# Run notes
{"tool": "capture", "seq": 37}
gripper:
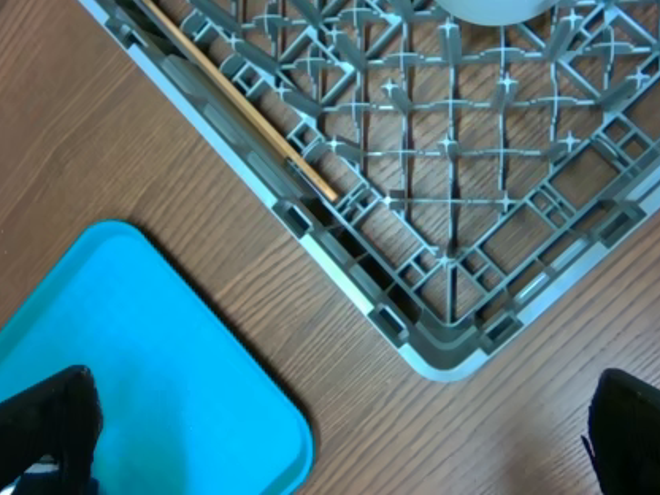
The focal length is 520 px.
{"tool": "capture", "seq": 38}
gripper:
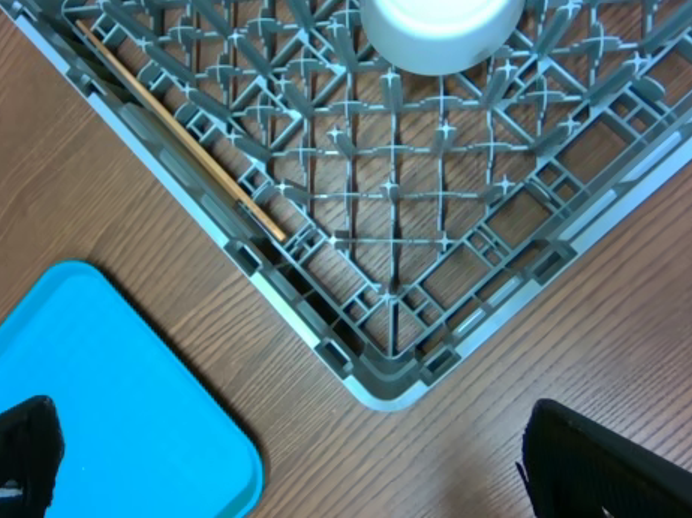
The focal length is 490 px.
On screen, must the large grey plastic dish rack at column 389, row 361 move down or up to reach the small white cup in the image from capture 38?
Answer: up
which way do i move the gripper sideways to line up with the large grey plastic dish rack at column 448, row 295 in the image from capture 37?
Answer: right
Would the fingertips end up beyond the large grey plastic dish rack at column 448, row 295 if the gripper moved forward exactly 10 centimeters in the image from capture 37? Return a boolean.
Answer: false
